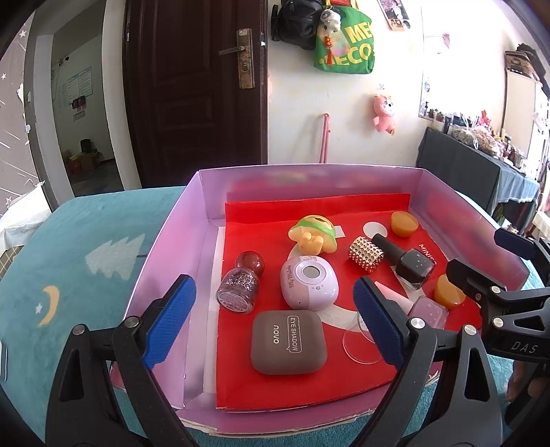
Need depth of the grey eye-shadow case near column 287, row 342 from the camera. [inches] 4.5 in
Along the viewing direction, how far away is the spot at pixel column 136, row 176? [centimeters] 113.6 cm
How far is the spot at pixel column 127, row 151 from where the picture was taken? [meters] 1.036 m
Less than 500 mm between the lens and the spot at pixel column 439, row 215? yes
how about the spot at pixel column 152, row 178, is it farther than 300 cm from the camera no
